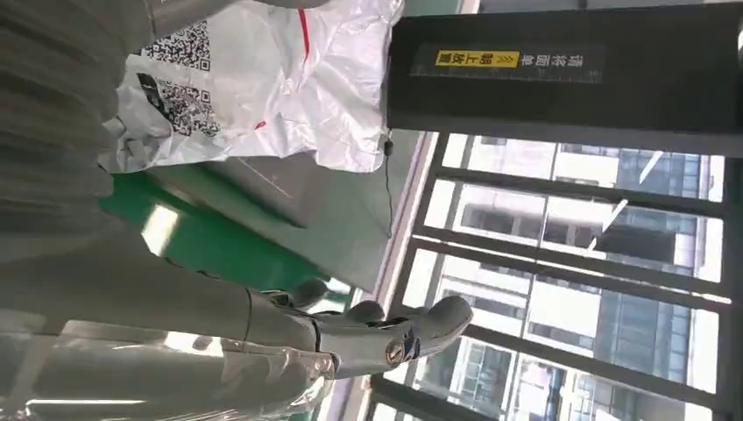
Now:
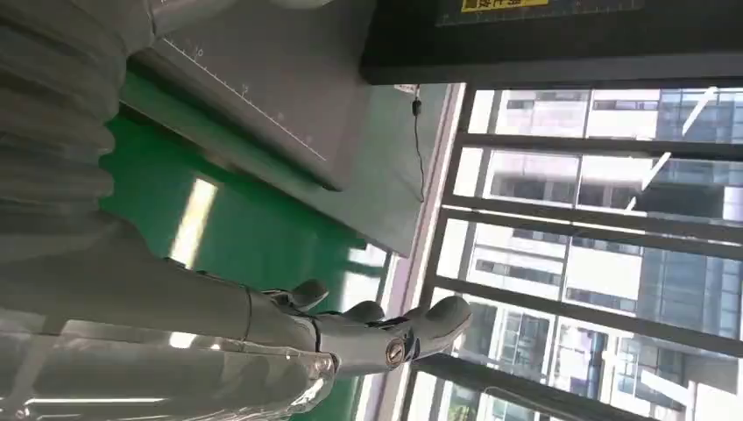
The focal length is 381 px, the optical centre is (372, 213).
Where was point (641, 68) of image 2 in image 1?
[599, 137]
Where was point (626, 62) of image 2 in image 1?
[586, 130]
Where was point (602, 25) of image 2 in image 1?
[565, 93]
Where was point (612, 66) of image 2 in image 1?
[572, 132]
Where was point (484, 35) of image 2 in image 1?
[455, 90]
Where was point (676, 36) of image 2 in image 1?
[630, 111]
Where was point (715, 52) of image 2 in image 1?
[662, 130]
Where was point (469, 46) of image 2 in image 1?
[441, 99]
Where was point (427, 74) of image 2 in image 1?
[399, 120]
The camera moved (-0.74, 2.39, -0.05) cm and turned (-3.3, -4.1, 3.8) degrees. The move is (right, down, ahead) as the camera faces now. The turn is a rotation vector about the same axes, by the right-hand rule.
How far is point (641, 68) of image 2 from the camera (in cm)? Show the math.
Match in image 1: (599, 137)
Lens distortion: small
With the camera's turn undone = (599, 137) rotated by (3.3, 4.1, -3.8) degrees = (635, 93)
Parallax in y = 93 - 68 = 25 px
Pixels from centre = 93 - 213 = -120 px
Depth = (focal length * move down - pixels from centre * move ahead) / parallax = (381 * 2.39 - (-120) * (-0.05)) / 25 = (910.59 - 6) / 25 = 904.59 / 25 = 36.2 cm
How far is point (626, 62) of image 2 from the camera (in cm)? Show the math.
Match in image 1: (586, 130)
Lens distortion: small
With the camera's turn undone = (586, 130) rotated by (3.3, 4.1, -3.8) degrees = (620, 87)
Parallax in y = 87 - 62 = 25 px
Pixels from centre = 87 - 213 = -126 px
Depth = (focal length * move down - pixels from centre * move ahead) / parallax = (381 * 2.39 - (-126) * (-0.05)) / 25 = (910.59 - 6.3) / 25 = 904.29 / 25 = 36.2 cm
